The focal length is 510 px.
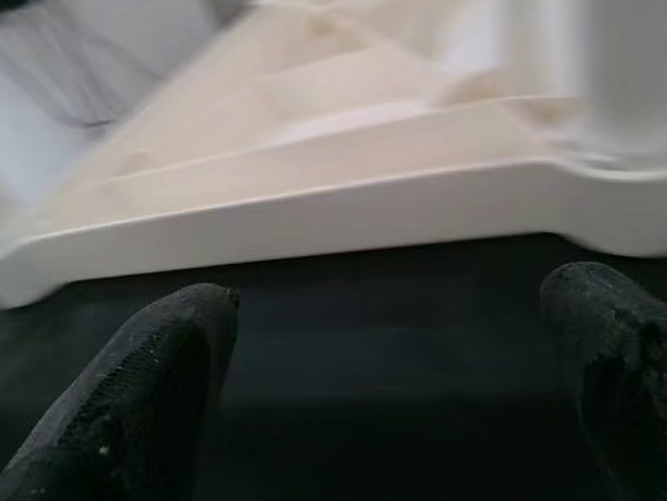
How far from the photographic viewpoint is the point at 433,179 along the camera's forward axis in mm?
184

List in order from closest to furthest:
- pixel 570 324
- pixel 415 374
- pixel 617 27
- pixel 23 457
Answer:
pixel 23 457 < pixel 570 324 < pixel 617 27 < pixel 415 374

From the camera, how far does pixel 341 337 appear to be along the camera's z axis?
19.9 cm

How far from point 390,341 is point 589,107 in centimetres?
10.3

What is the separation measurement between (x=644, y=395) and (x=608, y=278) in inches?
0.90

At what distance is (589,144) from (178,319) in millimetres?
136

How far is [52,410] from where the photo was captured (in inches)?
2.55

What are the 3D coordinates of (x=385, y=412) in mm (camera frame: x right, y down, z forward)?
(17, 53, 170)

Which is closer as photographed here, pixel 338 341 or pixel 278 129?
pixel 338 341

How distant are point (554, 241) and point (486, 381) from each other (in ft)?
0.208

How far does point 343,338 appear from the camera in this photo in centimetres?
19.8

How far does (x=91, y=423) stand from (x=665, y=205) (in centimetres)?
15.8

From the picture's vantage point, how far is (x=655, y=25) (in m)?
0.122

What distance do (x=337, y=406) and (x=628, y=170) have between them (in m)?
0.120

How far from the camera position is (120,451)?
2.44 inches

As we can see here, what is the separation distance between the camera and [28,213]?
0.304 m

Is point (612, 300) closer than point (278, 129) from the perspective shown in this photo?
Yes

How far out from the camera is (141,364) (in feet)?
0.227

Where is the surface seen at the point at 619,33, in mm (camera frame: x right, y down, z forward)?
(74, -56, 128)

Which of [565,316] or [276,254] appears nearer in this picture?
[565,316]

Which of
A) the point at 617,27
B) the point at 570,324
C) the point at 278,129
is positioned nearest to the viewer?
the point at 570,324

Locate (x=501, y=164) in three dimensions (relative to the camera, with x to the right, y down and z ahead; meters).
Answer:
(0.057, -0.029, 0.171)

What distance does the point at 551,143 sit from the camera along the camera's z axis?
17.5cm
